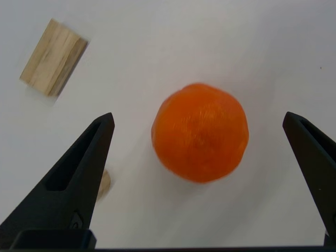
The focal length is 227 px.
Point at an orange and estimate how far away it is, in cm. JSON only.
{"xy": [200, 133], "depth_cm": 14.1}
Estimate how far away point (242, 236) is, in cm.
22.7
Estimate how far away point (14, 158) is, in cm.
22.1
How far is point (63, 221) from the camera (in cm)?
6.6
